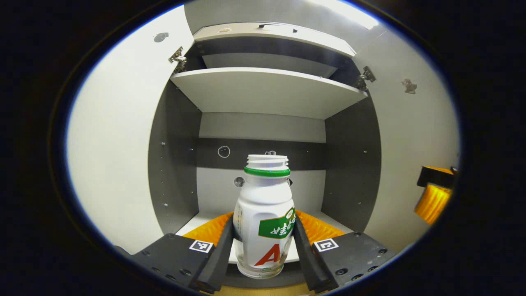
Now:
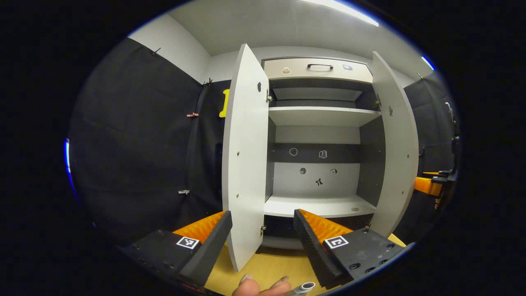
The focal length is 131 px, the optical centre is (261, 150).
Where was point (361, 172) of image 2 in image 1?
[326, 183]
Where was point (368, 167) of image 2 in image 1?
[341, 175]
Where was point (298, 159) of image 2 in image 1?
[232, 163]
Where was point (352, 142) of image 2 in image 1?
[314, 140]
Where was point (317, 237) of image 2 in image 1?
on the gripper
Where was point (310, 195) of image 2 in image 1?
hidden
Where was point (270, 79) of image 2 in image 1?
[197, 41]
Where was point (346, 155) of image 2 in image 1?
[306, 157]
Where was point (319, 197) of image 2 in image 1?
hidden
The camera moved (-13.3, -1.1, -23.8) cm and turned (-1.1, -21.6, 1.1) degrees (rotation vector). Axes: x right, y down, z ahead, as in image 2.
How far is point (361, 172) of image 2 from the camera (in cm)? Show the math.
Match in image 1: (326, 183)
Lens distortion: too large to triangulate
Depth ≈ 56.1 cm
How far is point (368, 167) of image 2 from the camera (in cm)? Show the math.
Match in image 1: (341, 175)
Lens distortion: too large to triangulate
Depth ≈ 47.3 cm
